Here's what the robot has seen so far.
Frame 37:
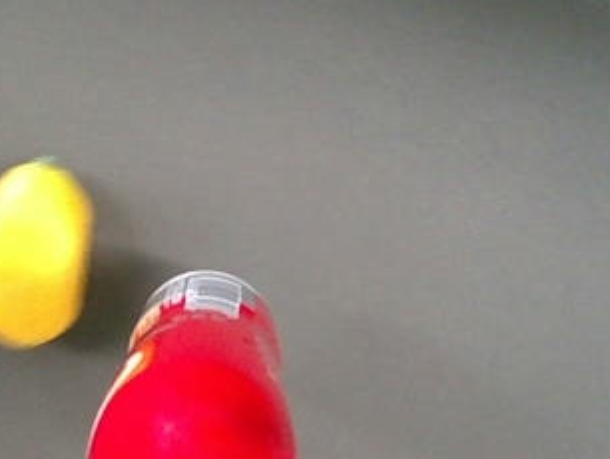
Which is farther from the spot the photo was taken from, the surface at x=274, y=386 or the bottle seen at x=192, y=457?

the surface at x=274, y=386

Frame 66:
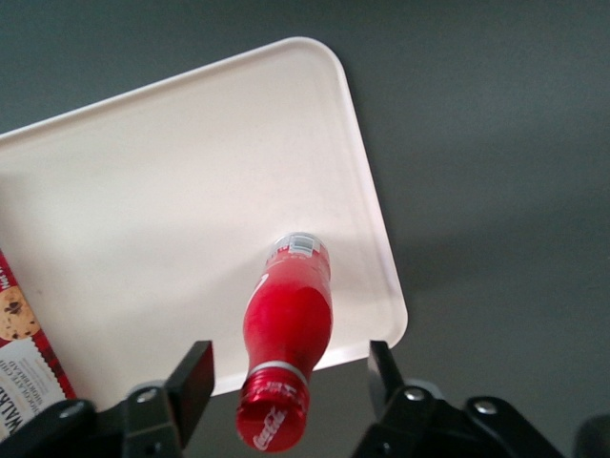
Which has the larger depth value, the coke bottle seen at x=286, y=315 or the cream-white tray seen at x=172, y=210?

the cream-white tray

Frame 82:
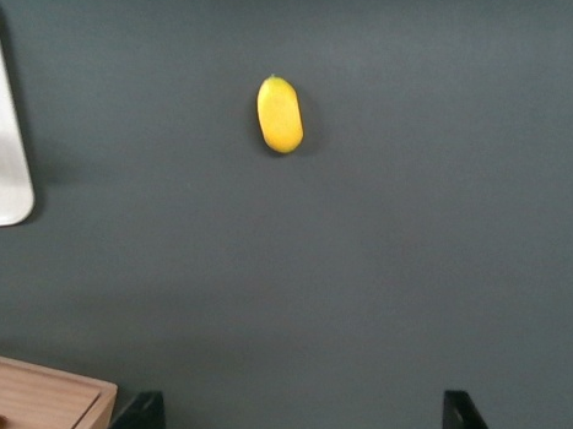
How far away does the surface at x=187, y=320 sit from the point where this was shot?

approximately 60.3 centimeters

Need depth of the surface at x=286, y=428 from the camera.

approximately 62.5 centimeters

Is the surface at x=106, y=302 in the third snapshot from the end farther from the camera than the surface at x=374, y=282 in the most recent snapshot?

no

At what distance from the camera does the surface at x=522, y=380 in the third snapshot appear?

approximately 61.6 centimeters

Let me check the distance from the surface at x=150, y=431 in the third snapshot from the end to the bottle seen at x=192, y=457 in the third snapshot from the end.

approximately 1.2 centimeters

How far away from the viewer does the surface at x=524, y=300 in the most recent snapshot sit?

approximately 60.0 centimeters

